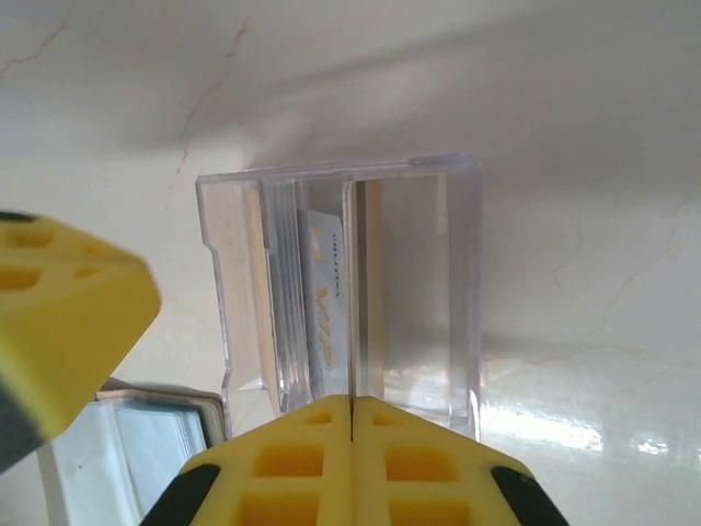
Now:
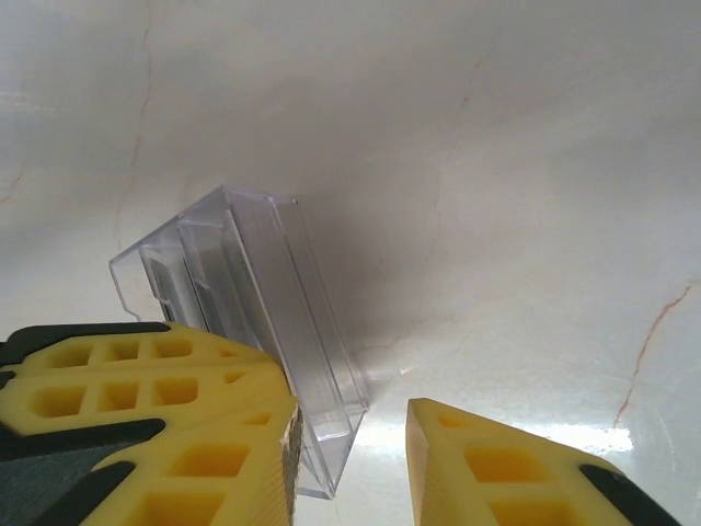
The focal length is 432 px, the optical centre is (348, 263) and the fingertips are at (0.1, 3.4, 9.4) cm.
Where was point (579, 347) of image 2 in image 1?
out of view
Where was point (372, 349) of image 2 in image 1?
[511, 359]
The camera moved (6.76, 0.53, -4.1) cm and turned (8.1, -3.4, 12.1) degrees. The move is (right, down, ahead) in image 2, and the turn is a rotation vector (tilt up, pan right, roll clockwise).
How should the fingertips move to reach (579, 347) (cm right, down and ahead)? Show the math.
Same point in image 1: out of view, so can't triangulate
Estimated depth ≈ 15.0 cm
Right of the camera = (x − centre x) × depth ÷ focal length = (579 − 348) × 15.0 ÷ 432 = 8.0 cm
Down from the camera = (y − centre y) × depth ÷ focal length = (347 − 263) × 15.0 ÷ 432 = 2.9 cm
From the fingertips = (right, down, depth) − fingertips = (8.0, 2.9, 15.0) − (0.1, 3.4, 9.4) = (7.9, -0.5, 5.6) cm
Between the fingers? no
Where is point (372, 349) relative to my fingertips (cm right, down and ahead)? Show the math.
Same point in image 1: (511, 359)
Lens distortion: small
Corrected for the turn = (511, 359) rotated by (-8.1, 3.4, -12.1) degrees = (572, 386)
Shift in x = 572 − 372 = 200 px
Pixels from centre = 572 − 348 = 224 px
Depth = (focal length × move right − pixels from centre × move ahead) ÷ shift = (432 × 6.76 − 224 × (-4.1)) ÷ 200 = (2920.32 − (-918.4)) ÷ 200 = 3838.72 ÷ 200 = 19.2 cm
Right of the camera = (x − centre x) × depth ÷ focal length = (372 − 348) × 19.2 ÷ 432 = 1.1 cm
Down from the camera = (y − centre y) × depth ÷ focal length = (349 − 263) × 19.2 ÷ 432 = 3.8 cm
From the fingertips = (right, down, depth) − fingertips = (1.1, 3.8, 19.2) − (0.1, 3.4, 9.4) = (1.0, 0.4, 9.8) cm
Between the fingers? no
